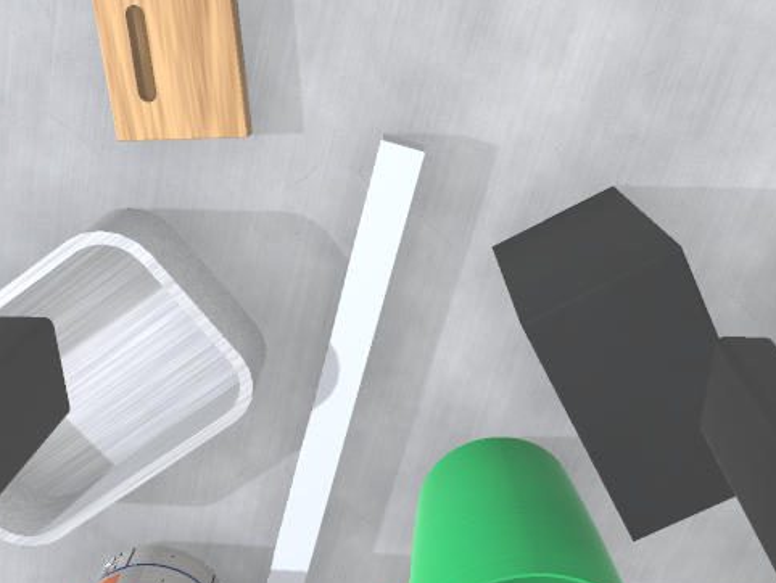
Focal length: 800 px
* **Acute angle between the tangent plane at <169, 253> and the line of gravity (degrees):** 0°
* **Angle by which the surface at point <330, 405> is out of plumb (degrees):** 90°
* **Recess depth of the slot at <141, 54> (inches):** 0.4 inches
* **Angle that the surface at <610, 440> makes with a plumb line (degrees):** 90°
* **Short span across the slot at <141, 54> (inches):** 0.3 inches
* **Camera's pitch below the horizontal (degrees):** 70°
